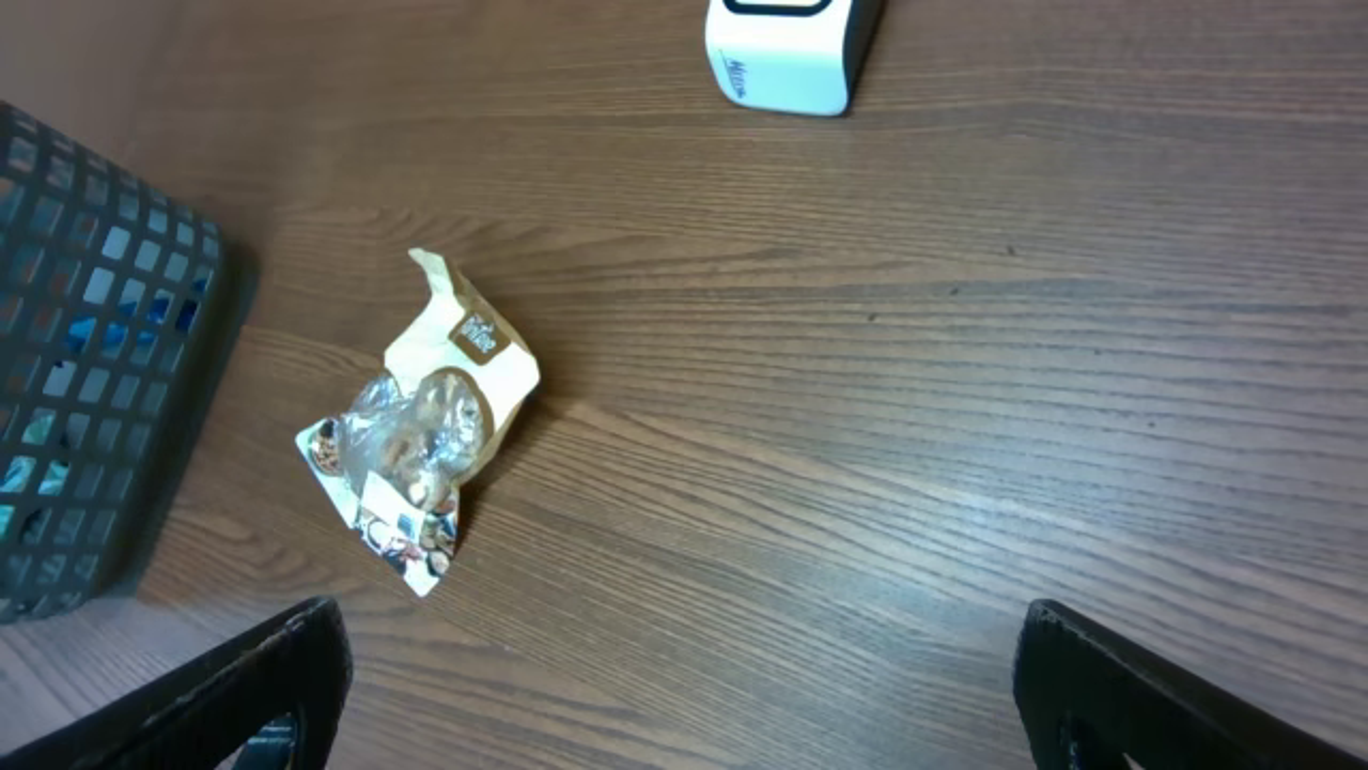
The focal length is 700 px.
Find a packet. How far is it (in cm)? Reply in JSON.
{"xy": [392, 452], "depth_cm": 46.3}
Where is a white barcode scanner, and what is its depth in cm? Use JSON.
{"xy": [785, 43], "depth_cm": 39.5}
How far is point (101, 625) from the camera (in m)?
0.61
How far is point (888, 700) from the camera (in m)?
0.34
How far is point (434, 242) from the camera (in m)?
0.56
